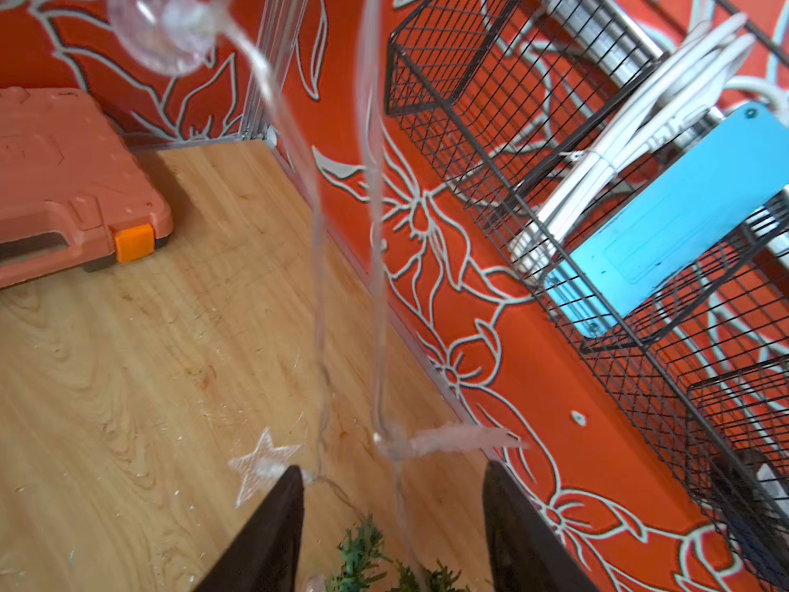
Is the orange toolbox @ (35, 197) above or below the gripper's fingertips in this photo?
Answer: above
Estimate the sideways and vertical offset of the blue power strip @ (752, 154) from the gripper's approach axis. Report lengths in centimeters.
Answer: right 21.3cm, then up 5.9cm
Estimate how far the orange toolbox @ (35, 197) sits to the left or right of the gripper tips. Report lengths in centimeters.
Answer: left 32.9cm
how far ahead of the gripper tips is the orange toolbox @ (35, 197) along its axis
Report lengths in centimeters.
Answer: 24.8cm
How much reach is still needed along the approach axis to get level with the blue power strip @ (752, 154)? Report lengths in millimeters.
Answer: 157mm
